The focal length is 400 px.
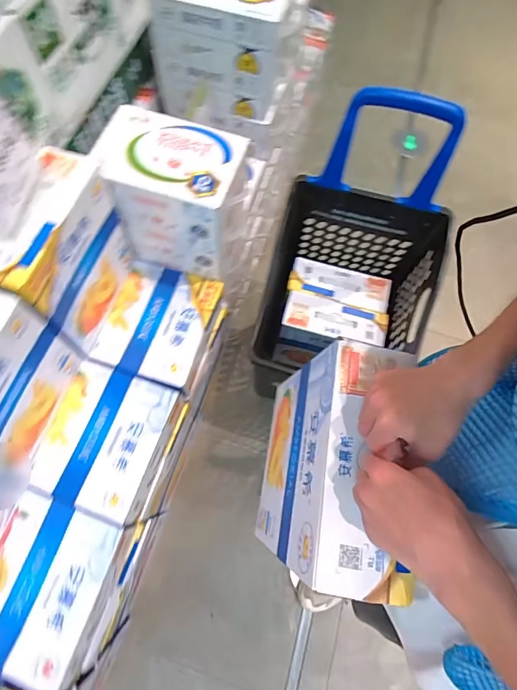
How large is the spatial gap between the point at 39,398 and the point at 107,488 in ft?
0.73

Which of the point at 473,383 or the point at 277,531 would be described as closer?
the point at 473,383

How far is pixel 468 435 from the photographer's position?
1.339 ft

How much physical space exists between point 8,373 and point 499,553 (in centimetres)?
66.5

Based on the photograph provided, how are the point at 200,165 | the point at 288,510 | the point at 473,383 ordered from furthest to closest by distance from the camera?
the point at 200,165, the point at 288,510, the point at 473,383

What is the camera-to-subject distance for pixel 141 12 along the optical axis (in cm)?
79.7

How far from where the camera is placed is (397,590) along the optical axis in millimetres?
412

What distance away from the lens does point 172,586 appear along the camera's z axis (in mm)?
1189

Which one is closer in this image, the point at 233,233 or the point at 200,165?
the point at 200,165

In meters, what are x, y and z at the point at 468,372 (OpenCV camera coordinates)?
(0.197, 0.025, 0.386)

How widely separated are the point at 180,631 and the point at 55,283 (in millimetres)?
1059

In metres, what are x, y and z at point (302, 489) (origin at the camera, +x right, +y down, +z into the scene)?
(0.052, 0.172, 0.492)

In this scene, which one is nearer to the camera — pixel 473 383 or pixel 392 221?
pixel 473 383

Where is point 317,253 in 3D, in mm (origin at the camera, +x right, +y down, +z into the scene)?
(170, -273, 1164)

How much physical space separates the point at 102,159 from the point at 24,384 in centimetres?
43.4

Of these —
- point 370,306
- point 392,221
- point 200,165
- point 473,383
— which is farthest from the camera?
point 370,306

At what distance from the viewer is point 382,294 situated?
111.5cm

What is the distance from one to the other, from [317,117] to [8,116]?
1.45m

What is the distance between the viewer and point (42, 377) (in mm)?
698

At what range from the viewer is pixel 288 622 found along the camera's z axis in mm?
1252

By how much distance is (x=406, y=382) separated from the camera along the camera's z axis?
39.5 centimetres

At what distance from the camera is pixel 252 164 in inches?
41.18

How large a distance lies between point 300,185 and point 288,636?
4.210 ft
